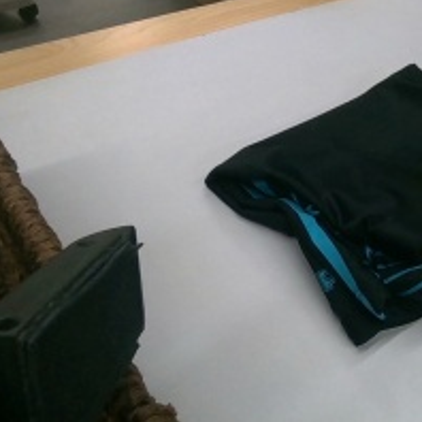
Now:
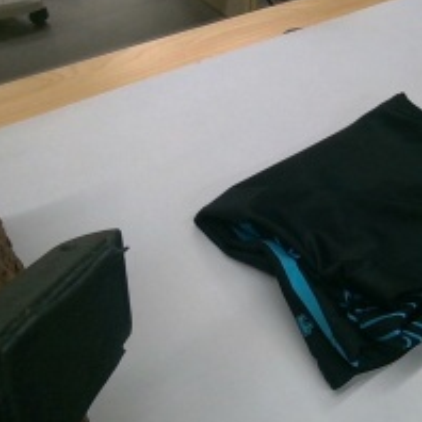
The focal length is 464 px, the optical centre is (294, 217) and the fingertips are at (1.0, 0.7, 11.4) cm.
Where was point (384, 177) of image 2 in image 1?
[400, 141]
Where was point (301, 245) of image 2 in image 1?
[320, 202]
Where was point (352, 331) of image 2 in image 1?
[377, 284]
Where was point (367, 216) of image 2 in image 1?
[385, 176]
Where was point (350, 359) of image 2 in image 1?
[376, 311]
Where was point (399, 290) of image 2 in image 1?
out of view
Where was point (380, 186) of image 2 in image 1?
[397, 149]
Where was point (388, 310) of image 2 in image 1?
[413, 263]
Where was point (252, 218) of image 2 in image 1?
[269, 174]
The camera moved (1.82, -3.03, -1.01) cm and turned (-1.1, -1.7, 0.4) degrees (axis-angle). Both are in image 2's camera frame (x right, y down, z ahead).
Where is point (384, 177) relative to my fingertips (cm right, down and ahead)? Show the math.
In image 1: (400, 141)
Lens distortion: small
With the camera's turn undone = (400, 141) rotated by (1.1, 1.7, -0.4) degrees = (414, 130)
Shift in y = 130 - 177 = -47 px
Pixels from centre = 130 - 217 = -87 px
Depth = (focal length * move down - pixels from centre * move ahead) / shift = (464 * (-3.03) - (-87) * (-1.01)) / (-47) = (-1405.92 - 87.87) / (-47) = -1493.79 / (-47) = 31.8 cm
Right of the camera = (x - centre x) * depth / focal length = (384 - 294) * 31.8 / 464 = 6.2 cm
Down from the camera = (y - centre y) * depth / focal length = (177 - 217) * 31.8 / 464 = -2.7 cm
Offset = (right, down, depth) - fingertips = (6.2, -2.7, 31.8) - (1.0, 0.7, 11.4) = (5.2, -3.4, 20.4) cm
If I closed now, would that point be between the fingertips? no
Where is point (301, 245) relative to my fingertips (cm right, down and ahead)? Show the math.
In image 1: (320, 202)
Lens distortion: small
With the camera's turn undone = (320, 202) rotated by (1.1, 1.7, -0.4) degrees = (334, 193)
Shift in y = 193 - 245 = -52 px
Pixels from centre = 193 - 217 = -24 px
Depth = (focal length * move down - pixels from centre * move ahead) / shift = (464 * (-3.03) - (-24) * (-1.01)) / (-52) = (-1405.92 - 24.24) / (-52) = -1430.16 / (-52) = 27.5 cm
Right of the camera = (x - centre x) * depth / focal length = (301 - 294) * 27.5 / 464 = 0.4 cm
Down from the camera = (y - centre y) * depth / focal length = (245 - 217) * 27.5 / 464 = 1.7 cm
Offset = (right, down, depth) - fingertips = (0.4, 1.7, 27.5) - (1.0, 0.7, 11.4) = (-0.6, 1.0, 16.1) cm
If I closed now, would that point be between the fingertips? no
